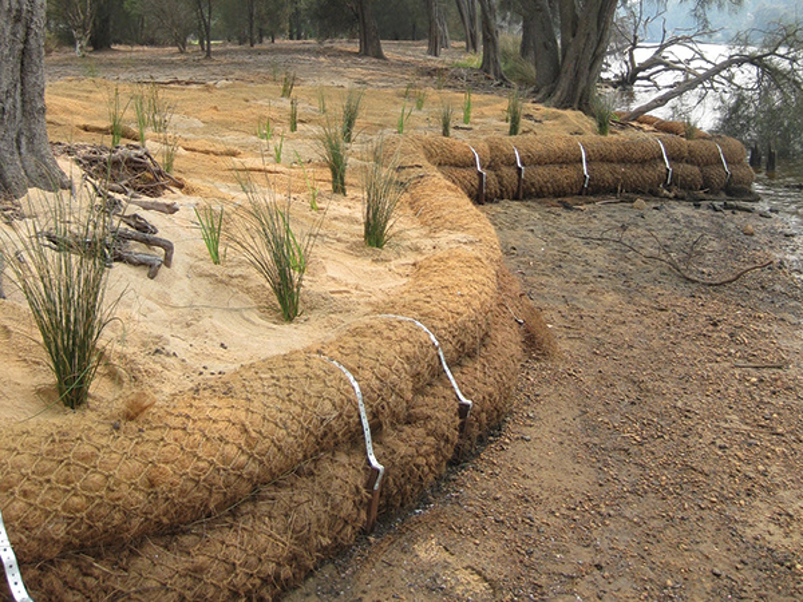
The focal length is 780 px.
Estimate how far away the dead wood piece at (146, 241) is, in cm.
328.7
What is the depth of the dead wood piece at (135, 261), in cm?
316.4
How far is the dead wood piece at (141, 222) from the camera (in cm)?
338.3
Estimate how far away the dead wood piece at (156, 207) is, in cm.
372.5
